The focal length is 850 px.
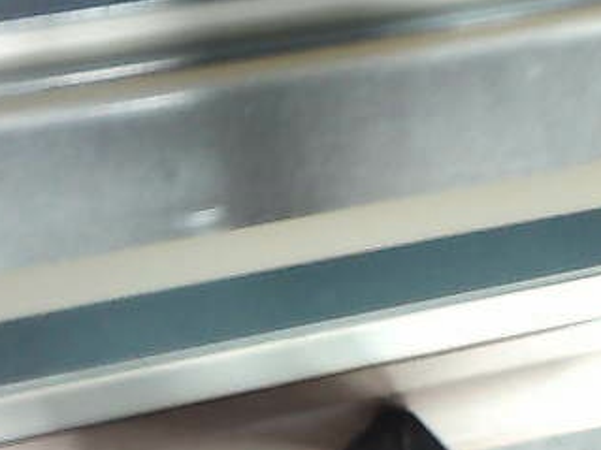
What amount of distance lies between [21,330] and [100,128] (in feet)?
0.347

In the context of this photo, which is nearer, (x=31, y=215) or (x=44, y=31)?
(x=31, y=215)

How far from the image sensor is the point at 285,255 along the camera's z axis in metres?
0.132

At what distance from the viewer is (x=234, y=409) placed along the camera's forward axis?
13.5 centimetres

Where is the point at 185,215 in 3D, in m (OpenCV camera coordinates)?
(-0.023, -0.002, 0.175)

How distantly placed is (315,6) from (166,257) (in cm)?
14.7

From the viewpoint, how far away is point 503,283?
11.5 cm

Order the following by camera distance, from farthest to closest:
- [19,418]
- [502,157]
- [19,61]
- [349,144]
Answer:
[19,61] → [349,144] → [502,157] → [19,418]

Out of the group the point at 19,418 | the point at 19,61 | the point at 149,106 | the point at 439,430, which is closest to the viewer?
the point at 19,418

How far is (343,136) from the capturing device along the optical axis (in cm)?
19.7

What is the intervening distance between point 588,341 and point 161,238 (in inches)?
3.20

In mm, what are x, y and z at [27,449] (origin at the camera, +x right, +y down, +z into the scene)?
(-42, 35, 137)

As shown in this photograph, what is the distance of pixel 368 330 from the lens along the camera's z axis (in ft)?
0.369

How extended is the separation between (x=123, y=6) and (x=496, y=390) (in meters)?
0.176

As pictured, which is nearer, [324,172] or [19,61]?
[324,172]

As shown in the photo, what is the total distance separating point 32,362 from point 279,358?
0.107 feet

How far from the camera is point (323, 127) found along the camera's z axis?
20.4 centimetres

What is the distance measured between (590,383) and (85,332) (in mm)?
82

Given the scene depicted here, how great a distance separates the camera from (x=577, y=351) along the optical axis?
0.137 meters

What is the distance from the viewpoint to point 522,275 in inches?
4.53

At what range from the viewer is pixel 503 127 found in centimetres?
18.5

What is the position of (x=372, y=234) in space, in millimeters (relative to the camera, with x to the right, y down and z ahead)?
(11, 1, 133)

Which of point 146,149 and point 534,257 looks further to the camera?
point 146,149
